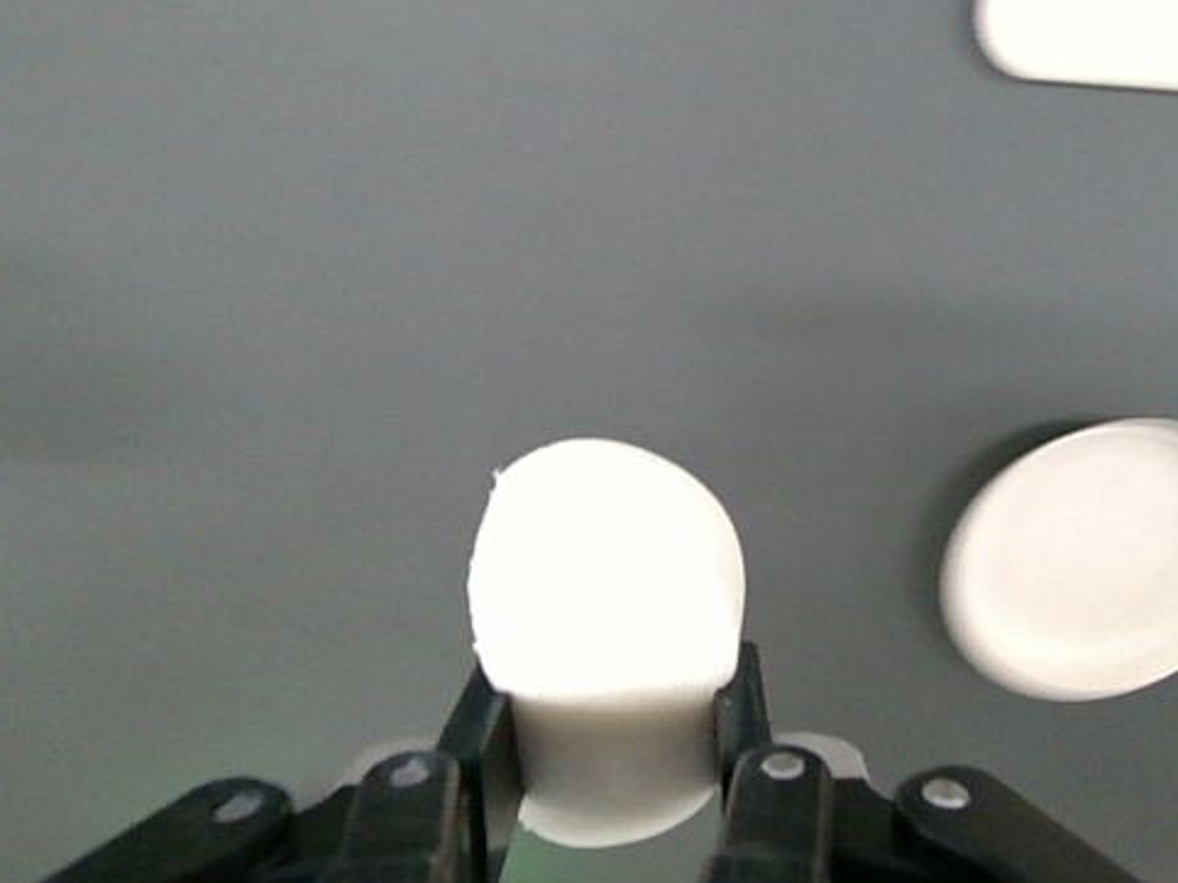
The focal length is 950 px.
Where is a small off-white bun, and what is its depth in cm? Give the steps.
Pixel: (607, 576)
Edge pixels: (607, 441), (607, 845)
Apparent size = 845 − 441 = 404 px
True size ≈ 6.4 cm
Depth = focal length × true size / apparent size = 950 × 6.4 / 404 = 15.0 cm
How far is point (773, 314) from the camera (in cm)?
56.2
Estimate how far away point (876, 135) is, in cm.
52.6
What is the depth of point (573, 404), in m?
0.58
